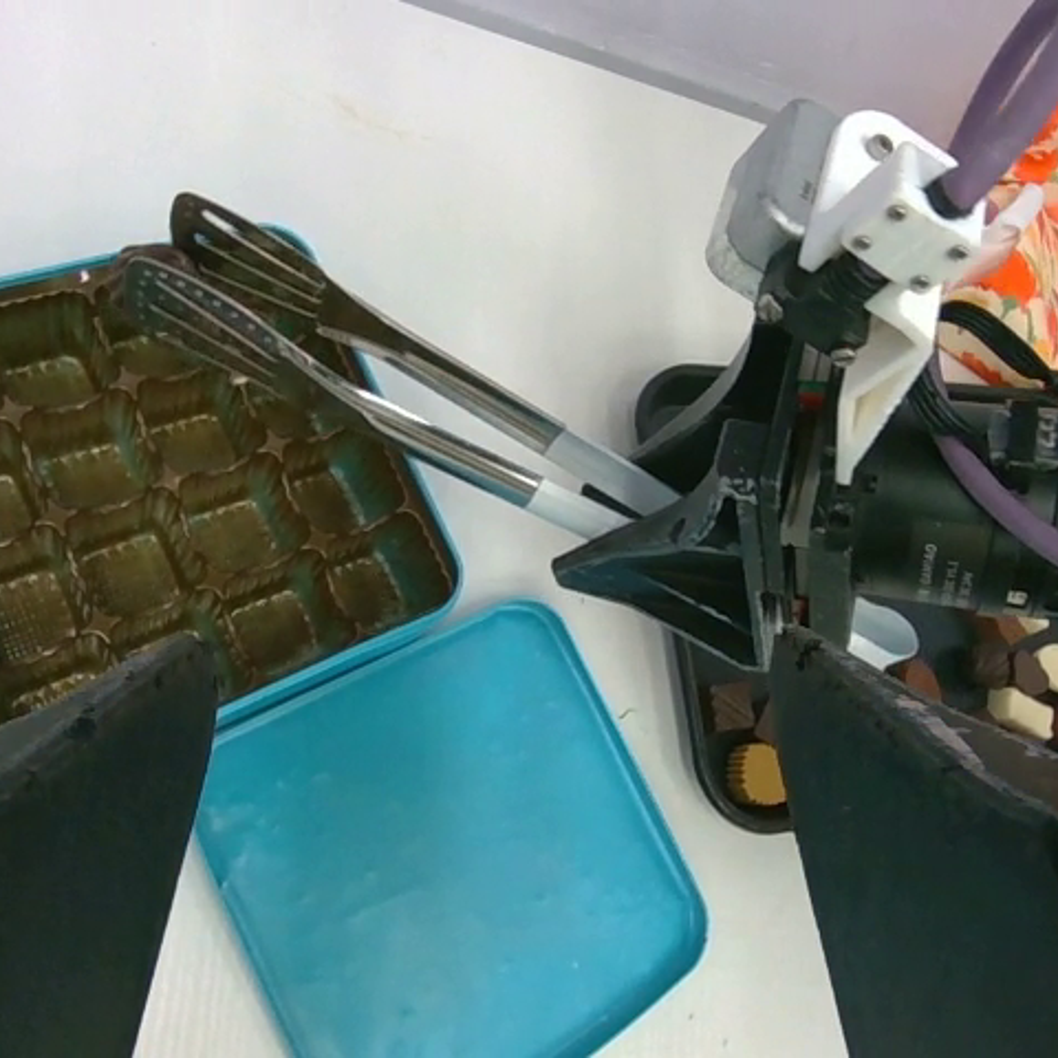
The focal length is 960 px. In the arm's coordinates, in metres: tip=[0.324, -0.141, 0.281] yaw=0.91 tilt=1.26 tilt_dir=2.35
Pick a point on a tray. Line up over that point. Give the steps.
Tray: at (133, 505)
Where the gripper would land: (246, 796)
Offset right in the picture ≈ -0.057 m
Offset up in the picture ≈ 0.113 m
Picture right, in the arm's axes = (cos(yaw), sin(yaw)) = (cos(0.91), sin(0.91)) = (0.614, 0.790)
Picture up, in the arm's axes = (-sin(yaw), cos(yaw)) = (-0.790, 0.614)
Move = offset right * picture right + offset up * picture up = -0.057 * (0.614, 0.790) + 0.113 * (-0.790, 0.614) = (-0.124, 0.024) m
New position = tip + move = (0.324, -0.141) + (-0.124, 0.024) = (0.200, -0.117) m
Length of the move = sqrt((-0.124)^2 + 0.024^2) = 0.126 m
Lined up before moving (within 0.02 m)? 0.126 >= 0.02, so no
